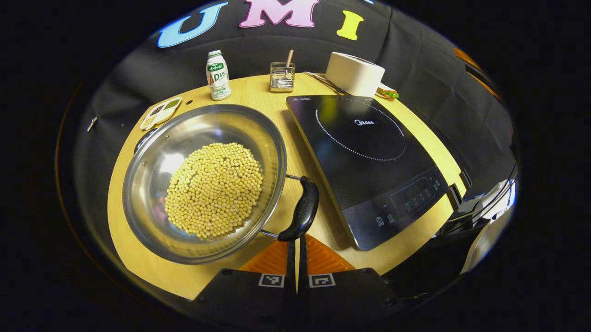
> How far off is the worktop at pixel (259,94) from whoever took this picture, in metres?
0.410 metres
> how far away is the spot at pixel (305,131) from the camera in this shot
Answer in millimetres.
237 millimetres
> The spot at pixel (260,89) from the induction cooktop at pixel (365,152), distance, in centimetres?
42.5 centimetres
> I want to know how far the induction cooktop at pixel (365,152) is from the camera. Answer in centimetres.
21.7 centimetres
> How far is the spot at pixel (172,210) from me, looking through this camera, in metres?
0.168 metres
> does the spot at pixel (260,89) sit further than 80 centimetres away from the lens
no
